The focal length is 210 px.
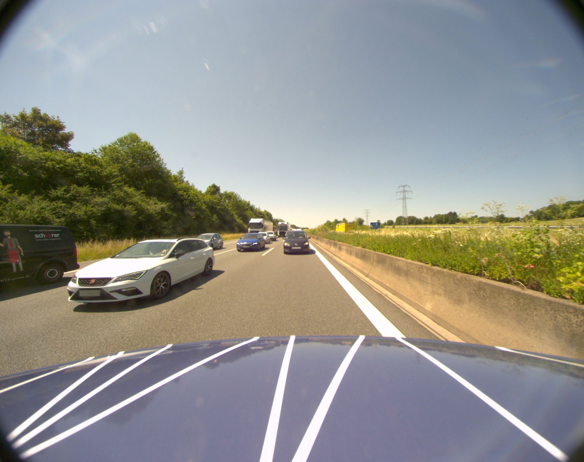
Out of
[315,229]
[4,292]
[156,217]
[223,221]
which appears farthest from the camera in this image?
[223,221]

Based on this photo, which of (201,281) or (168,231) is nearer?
(201,281)

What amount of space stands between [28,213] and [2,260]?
39.2ft

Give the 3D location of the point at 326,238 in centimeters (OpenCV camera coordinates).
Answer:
(289, 43, 1791)

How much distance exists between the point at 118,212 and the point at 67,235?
15.0m

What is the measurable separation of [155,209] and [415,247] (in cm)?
2633

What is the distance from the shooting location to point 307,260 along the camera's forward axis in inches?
452

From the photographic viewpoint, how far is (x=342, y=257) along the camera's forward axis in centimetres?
1093

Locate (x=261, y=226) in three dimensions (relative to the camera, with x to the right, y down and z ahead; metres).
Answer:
(-5.84, -1.33, 38.41)

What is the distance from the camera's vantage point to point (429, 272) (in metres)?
3.95

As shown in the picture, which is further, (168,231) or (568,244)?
(168,231)

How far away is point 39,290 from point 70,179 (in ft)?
57.4

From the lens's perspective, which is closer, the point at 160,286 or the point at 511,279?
the point at 511,279

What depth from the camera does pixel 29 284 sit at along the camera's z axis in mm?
6269

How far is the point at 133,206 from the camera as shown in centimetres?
2199

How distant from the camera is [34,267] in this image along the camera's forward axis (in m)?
6.25

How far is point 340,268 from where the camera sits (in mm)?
9062

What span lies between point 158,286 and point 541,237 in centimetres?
732

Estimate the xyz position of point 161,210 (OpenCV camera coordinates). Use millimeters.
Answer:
(-15709, -2744, 24422)

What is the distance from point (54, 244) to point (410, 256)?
11106 mm

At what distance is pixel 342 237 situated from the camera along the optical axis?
13.7 m

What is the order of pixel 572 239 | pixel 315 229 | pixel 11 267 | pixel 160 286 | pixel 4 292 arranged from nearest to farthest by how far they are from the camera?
pixel 572 239 → pixel 160 286 → pixel 11 267 → pixel 4 292 → pixel 315 229

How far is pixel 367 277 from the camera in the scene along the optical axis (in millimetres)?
6775
